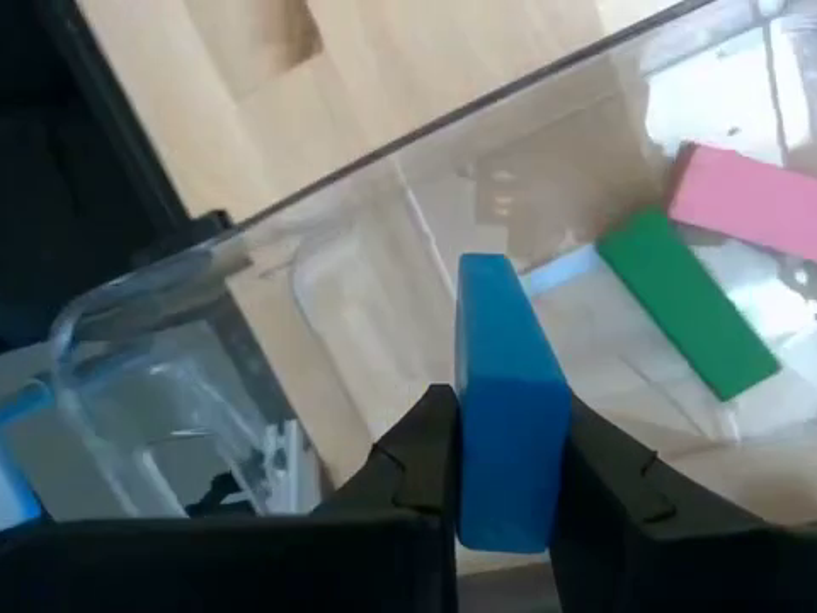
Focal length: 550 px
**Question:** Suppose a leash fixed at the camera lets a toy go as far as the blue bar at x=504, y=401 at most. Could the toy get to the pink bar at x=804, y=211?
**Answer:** no

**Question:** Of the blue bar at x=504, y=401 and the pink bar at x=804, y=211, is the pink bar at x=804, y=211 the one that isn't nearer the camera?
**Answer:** yes

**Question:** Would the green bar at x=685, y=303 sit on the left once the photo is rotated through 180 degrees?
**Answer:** yes

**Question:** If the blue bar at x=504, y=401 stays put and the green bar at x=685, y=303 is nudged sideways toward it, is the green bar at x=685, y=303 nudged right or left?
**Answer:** left

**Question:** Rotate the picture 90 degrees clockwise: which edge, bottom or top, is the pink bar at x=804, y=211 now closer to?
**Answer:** bottom

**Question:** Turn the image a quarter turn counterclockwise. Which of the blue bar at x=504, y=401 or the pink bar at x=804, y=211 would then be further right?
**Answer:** the blue bar

